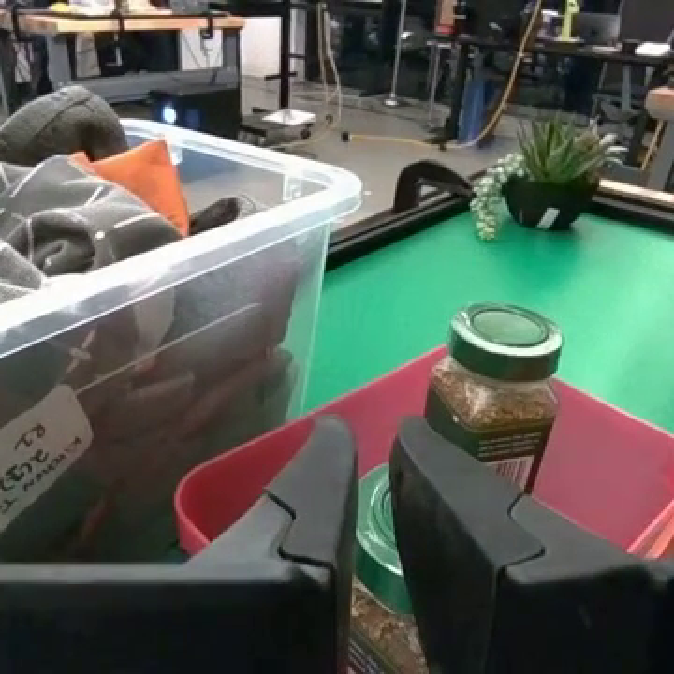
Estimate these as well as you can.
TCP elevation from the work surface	6 inches
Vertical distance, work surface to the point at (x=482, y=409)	3 inches
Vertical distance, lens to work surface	9 inches
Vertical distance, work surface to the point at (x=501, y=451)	2 inches
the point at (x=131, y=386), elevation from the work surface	4 inches
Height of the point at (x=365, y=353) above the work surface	0 inches
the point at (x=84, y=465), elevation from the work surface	3 inches
